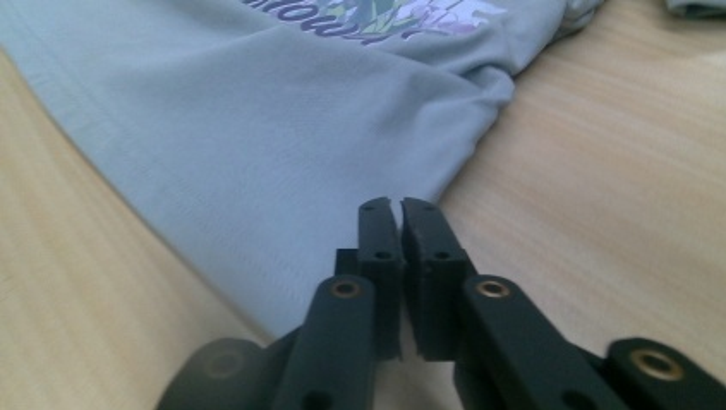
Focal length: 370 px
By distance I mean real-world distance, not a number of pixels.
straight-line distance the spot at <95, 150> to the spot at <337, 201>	9.3cm.
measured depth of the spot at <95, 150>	13.5cm.
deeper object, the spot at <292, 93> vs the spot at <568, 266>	The spot at <292, 93>.
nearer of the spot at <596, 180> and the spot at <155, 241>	The spot at <155, 241>.
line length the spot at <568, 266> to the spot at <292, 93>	11.9cm.
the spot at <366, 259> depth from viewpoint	7.3cm.
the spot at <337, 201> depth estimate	11.7cm.
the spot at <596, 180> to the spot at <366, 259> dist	10.9cm.
